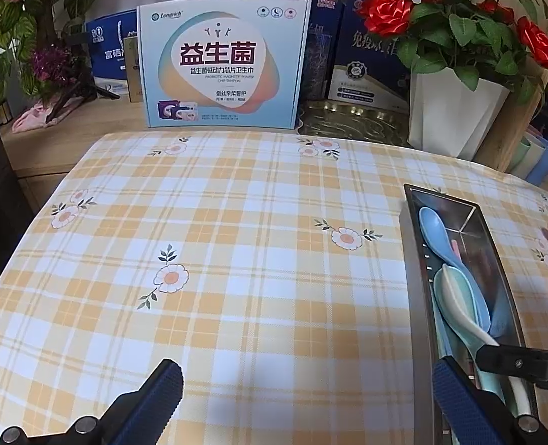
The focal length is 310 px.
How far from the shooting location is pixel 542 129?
1.950ft

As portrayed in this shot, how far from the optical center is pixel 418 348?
19.5cm

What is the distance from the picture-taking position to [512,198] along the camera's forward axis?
0.391 meters

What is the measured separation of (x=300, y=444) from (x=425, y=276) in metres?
0.152

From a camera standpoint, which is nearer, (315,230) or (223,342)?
(223,342)

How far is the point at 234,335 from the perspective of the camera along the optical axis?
0.701ft

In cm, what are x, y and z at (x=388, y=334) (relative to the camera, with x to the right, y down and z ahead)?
(8.9, 8.6, 21.8)

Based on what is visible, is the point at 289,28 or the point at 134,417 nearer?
the point at 134,417

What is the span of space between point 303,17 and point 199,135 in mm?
238

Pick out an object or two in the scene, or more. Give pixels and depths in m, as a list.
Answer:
- wooden sideboard [57,148]: 0.499 m
- pale blue carton [223,63]: 0.449 m
- white vase [451,113]: 0.396 m
- yellow-and-white checked cloth [217,259]: 0.267 m

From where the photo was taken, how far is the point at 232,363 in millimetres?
197

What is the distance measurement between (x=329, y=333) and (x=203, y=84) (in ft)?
1.433

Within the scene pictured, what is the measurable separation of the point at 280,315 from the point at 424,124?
1.305 ft

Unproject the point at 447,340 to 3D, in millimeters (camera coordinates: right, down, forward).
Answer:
(141, 93, 209)

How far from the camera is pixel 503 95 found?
1.117 feet

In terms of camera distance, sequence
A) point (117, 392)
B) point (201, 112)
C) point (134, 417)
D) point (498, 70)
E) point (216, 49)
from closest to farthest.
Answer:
1. point (134, 417)
2. point (117, 392)
3. point (498, 70)
4. point (216, 49)
5. point (201, 112)

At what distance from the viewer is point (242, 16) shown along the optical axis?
15.53 inches

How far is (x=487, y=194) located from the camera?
0.390 m
